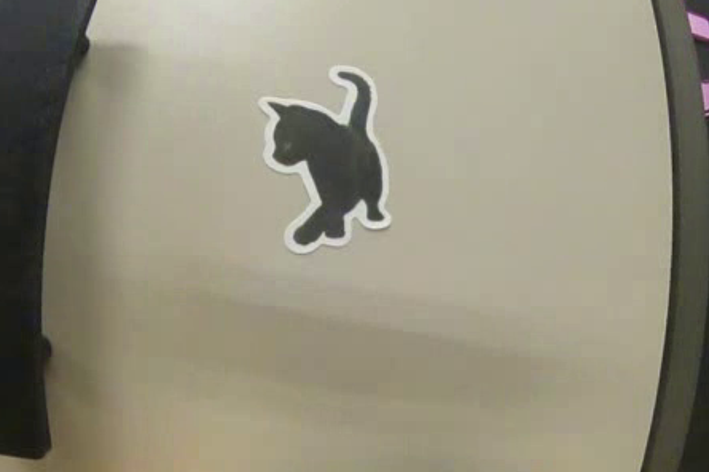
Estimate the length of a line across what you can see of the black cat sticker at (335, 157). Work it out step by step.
Physical size: about 3.2 cm
Opposite edges: (272, 169), (382, 149)
Size in pixels = sqrt((382 - 272)^2 + (169 - 149)^2) = 112 px
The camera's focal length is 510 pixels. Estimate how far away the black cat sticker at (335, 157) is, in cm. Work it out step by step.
Depth = focal length * physical size / size in pixels = 510 * 3.2 / 112 = 14.6 cm
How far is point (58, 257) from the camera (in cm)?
12.3
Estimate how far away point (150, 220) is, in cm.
12.9
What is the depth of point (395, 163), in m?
0.144
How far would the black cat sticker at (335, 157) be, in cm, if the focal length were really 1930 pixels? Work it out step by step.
Depth = focal length * physical size / size in pixels = 1930 * 3.2 / 112 = 55.1 cm
